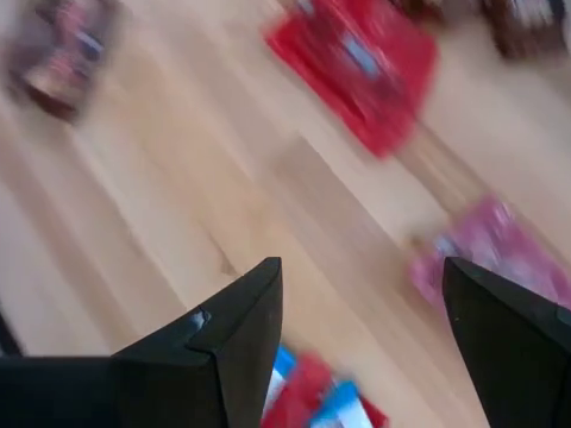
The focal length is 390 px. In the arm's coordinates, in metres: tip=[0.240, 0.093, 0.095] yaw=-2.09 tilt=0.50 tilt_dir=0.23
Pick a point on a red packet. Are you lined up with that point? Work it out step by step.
Red packet: at (351, 45)
Spot straight below the gripper: (426, 246)
Offset right in the picture ≈ -0.041 m
Offset up in the picture ≈ 0.110 m
Picture right, in the arm's axes = (cos(yaw), sin(yaw)) = (cos(-2.09), sin(-2.09)) = (-0.496, -0.868)
Picture up, in the arm's axes = (-sin(yaw), cos(yaw)) = (0.868, -0.496)
Move = offset right × picture right + offset up × picture up = -0.041 × (-0.496, -0.868) + 0.110 × (0.868, -0.496) = (0.116, -0.019) m
New position = tip + move = (0.240, 0.093) + (0.116, -0.019) = (0.356, 0.074) m
Distance to move = √(0.116² + (-0.019)²) = 0.118 m
Lined up (within 0.02 m)? 0.118 ≥ 0.02, so no
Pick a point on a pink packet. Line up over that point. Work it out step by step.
Pink packet: at (488, 239)
Spot straight below the gripper: (426, 246)
Offset right in the picture ≈ 0.031 m
Offset up in the picture ≈ 0.005 m
Picture right, in the arm's axes = (cos(yaw), sin(yaw)) = (cos(-2.09), sin(-2.09)) = (-0.496, -0.868)
Picture up, in the arm's axes = (-sin(yaw), cos(yaw)) = (0.868, -0.496)
Move = offset right × picture right + offset up × picture up = 0.031 × (-0.496, -0.868) + 0.005 × (0.868, -0.496) = (-0.011, -0.029) m
New position = tip + move = (0.240, 0.093) + (-0.011, -0.029) = (0.229, 0.064) m
Distance to move = √((-0.011)² + (-0.029)²) = 0.031 m
Lined up to begin with (within 0.02 m)? 0.031 ≥ 0.02, so no
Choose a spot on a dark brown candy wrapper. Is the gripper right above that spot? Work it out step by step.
Dark brown candy wrapper: at (60, 37)
Spot straight below the gripper: (426, 246)
Offset right in the picture ≈ -0.253 m
Offset up in the picture ≈ 0.140 m
Picture right, in the arm's axes = (cos(yaw), sin(yaw)) = (cos(-2.09), sin(-2.09)) = (-0.496, -0.868)
Picture up, in the arm's axes = (-sin(yaw), cos(yaw)) = (0.868, -0.496)
Move = offset right × picture right + offset up × picture up = -0.253 × (-0.496, -0.868) + 0.140 × (0.868, -0.496) = (0.247, 0.150) m
New position = tip + move = (0.240, 0.093) + (0.247, 0.150) = (0.487, 0.243) m
Distance to move = √(0.247² + 0.150²) = 0.289 m
Lined up (within 0.02 m)? 0.289 ≥ 0.02, so no
